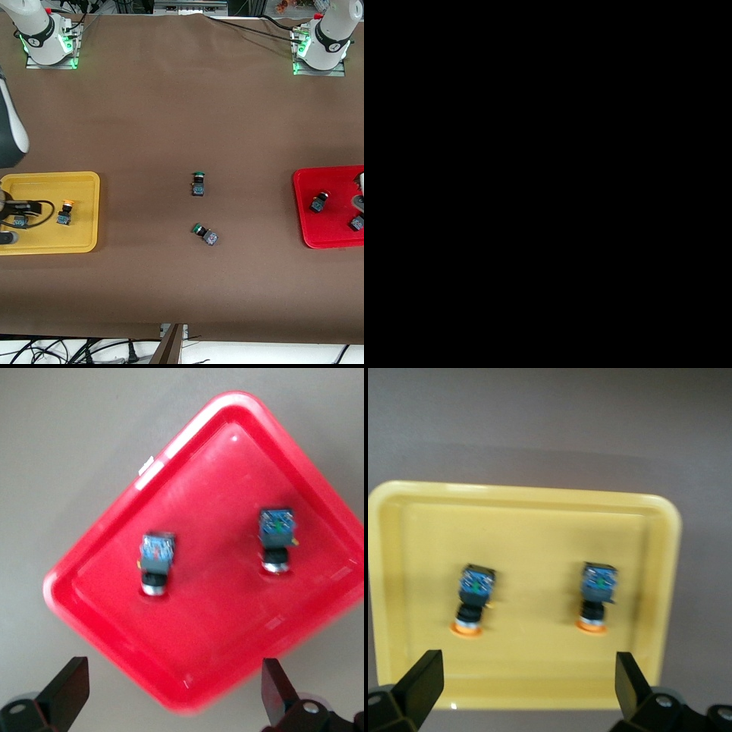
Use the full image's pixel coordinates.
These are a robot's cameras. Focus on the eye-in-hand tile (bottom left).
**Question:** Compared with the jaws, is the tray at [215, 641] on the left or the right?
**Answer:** Going by the photo, right.

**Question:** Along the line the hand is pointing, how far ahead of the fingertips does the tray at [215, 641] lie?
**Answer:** Looks like 21.6 cm.

